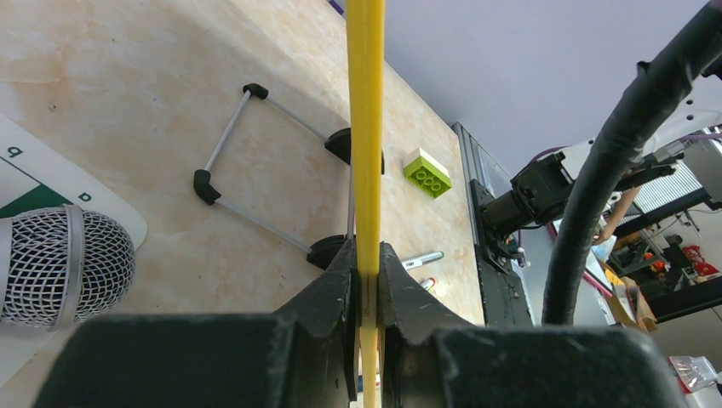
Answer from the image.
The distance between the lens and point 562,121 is 82 cm.
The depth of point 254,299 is 24 cm.
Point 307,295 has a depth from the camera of 9 cm.
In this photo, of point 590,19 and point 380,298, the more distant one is point 590,19.
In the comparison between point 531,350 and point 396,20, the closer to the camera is point 531,350.
